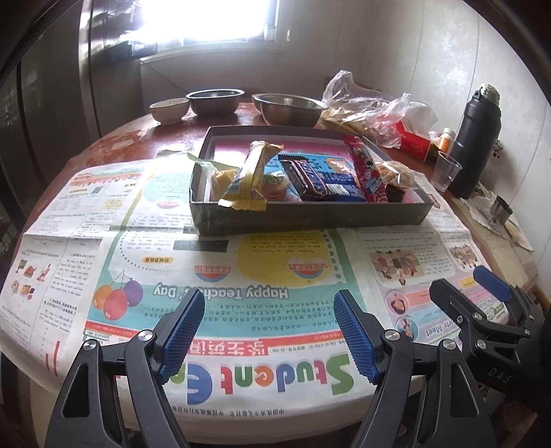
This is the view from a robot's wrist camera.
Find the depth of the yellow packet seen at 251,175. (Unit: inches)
I'd estimate 7.1 in.
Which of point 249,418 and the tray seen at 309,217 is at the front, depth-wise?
Point 249,418 is closer.
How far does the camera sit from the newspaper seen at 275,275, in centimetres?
The camera is 18.0 cm from the newspaper seen at 275,275.
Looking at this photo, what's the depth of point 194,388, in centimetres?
Somewhere near 10.8 cm.
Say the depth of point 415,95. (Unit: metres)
It's roughly 0.768 m from the lens.
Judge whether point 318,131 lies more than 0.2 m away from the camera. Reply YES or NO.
YES
